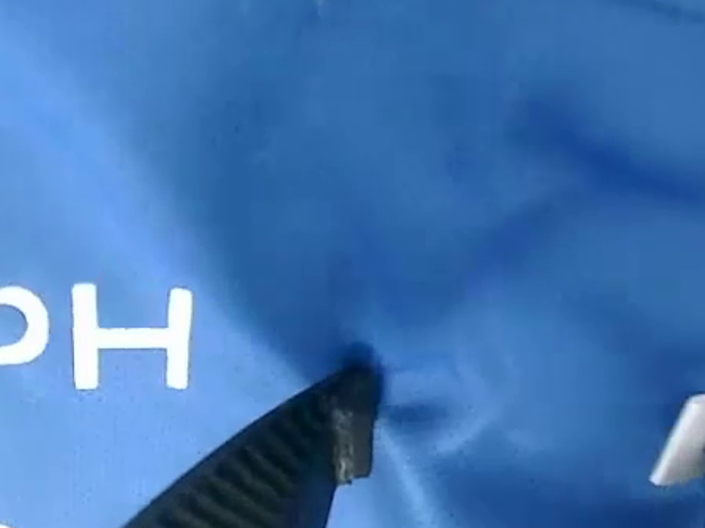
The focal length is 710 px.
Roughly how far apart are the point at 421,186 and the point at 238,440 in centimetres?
4.6

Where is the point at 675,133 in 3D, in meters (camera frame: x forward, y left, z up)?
(0.093, -0.043, 0.018)

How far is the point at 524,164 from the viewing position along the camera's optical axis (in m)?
0.10

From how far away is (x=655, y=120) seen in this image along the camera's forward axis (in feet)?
0.30

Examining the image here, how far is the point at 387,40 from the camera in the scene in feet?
0.32

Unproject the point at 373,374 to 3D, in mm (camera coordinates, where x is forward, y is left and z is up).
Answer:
(120, -3, -19)

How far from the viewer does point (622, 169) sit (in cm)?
9.7

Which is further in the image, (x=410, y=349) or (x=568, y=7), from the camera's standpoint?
(x=410, y=349)

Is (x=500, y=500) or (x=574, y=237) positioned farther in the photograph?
(x=500, y=500)

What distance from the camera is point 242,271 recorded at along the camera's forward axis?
0.12 metres

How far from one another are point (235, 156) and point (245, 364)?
0.04 meters

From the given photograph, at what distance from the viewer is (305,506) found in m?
0.10

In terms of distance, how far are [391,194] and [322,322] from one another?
2.6 cm

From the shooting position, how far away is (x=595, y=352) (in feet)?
0.36

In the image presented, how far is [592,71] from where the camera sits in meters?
0.09

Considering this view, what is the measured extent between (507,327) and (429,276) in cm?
1.5

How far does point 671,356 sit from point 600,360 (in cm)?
1.1

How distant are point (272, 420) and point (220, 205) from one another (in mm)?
34

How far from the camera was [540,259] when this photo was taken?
105 mm

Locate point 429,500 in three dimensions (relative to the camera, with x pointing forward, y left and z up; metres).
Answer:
(0.125, -0.014, -0.042)

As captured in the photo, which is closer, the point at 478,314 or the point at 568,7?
the point at 568,7
